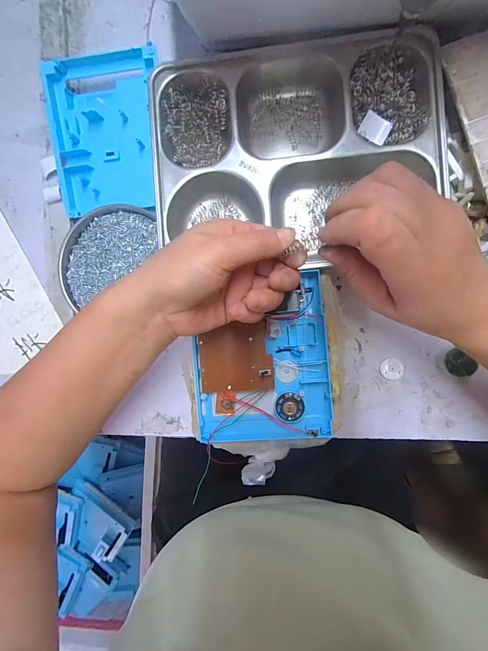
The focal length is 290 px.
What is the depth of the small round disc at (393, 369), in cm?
31.6
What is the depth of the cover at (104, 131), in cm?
31.6
